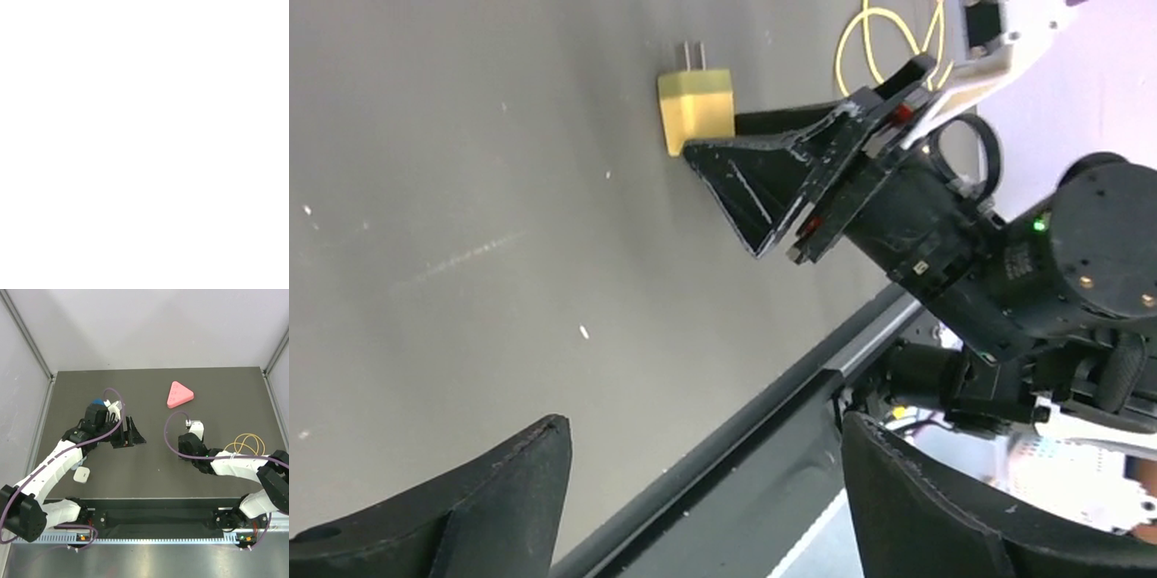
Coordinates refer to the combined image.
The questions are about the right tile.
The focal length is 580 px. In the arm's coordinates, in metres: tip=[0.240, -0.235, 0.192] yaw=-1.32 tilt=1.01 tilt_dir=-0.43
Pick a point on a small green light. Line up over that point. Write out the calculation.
Small green light: at (1042, 223)
Going straight down, the gripper lands at: (449, 355)
Offset right in the picture ≈ 0.146 m
Offset up in the picture ≈ 0.057 m
Picture right, in the arm's axes = (cos(yaw), sin(yaw)) = (cos(-1.32), sin(-1.32)) = (0.248, -0.969)
Picture up, in the arm's axes = (-sin(yaw), cos(yaw)) = (0.969, 0.248)
Move = offset right · picture right + offset up · picture up = 0.146 · (0.248, -0.969) + 0.057 · (0.969, 0.248) = (0.091, -0.127) m
Goal = tip + move = (0.240, -0.235) + (0.091, -0.127) = (0.331, -0.362) m
Length of the move = √(0.091² + (-0.127)²) = 0.156 m
Already lined up (within 0.02 m)? 0.156 ≥ 0.02, so no
